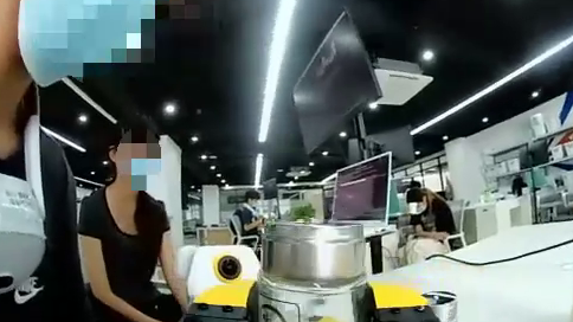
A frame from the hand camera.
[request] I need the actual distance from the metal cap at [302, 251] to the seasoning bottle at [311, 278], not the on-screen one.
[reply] 1.0 cm
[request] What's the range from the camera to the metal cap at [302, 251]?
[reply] 8.6 cm
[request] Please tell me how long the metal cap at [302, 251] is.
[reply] 4.0 cm
